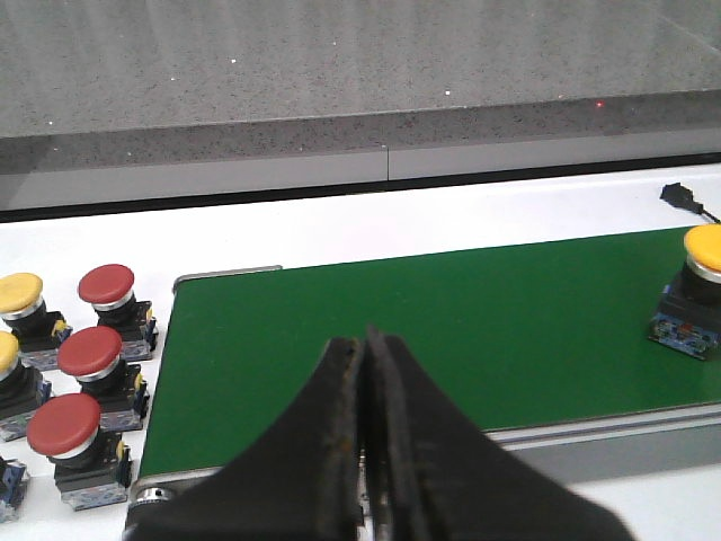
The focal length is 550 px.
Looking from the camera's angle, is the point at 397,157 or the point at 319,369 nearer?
the point at 319,369

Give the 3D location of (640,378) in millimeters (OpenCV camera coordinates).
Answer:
(163, 78, 326)

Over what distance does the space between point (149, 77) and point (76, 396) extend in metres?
0.40

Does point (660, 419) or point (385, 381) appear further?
point (660, 419)

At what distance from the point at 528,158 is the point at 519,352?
31.1cm

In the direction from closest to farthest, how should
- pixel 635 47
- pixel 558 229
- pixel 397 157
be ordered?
pixel 558 229
pixel 397 157
pixel 635 47

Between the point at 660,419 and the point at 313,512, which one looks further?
the point at 660,419

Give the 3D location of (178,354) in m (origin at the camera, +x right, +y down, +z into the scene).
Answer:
(-0.116, 0.069, 0.352)

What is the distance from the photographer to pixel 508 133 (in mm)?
564

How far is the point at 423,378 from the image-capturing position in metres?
0.10

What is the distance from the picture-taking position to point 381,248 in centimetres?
52.8

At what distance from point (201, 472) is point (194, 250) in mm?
279

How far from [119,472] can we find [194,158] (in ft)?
1.03

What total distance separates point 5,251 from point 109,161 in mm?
132

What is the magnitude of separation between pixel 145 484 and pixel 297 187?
362 millimetres

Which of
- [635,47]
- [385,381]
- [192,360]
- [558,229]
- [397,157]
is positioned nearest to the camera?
[385,381]

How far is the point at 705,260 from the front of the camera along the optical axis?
0.32m

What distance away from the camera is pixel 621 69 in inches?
23.13

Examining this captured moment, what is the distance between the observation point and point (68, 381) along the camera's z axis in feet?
1.39

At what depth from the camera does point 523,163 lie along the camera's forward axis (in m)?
0.60

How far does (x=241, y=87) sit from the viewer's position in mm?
587

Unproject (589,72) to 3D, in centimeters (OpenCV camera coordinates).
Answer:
(24.0, -18.2, 58.5)

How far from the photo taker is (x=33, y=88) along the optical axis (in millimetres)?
599
